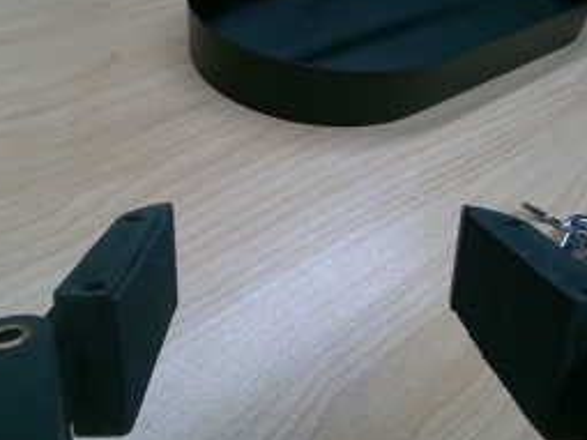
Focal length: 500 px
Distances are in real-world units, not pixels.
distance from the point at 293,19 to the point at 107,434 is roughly 0.287 m
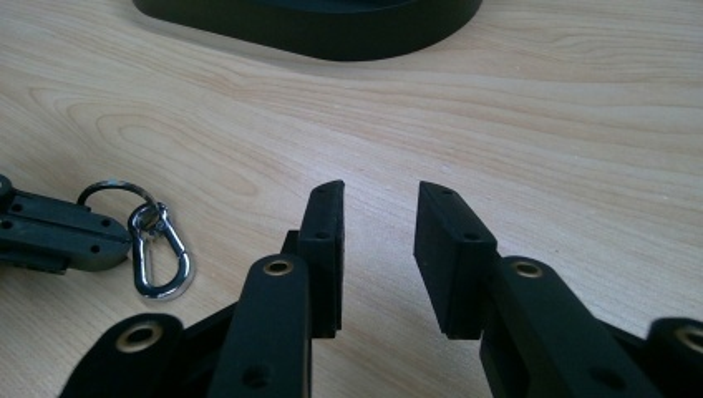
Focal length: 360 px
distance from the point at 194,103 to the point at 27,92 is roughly 0.131 m
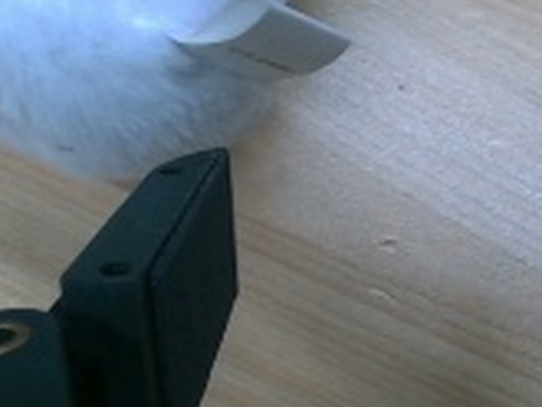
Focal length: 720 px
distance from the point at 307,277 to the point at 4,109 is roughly 0.057 m
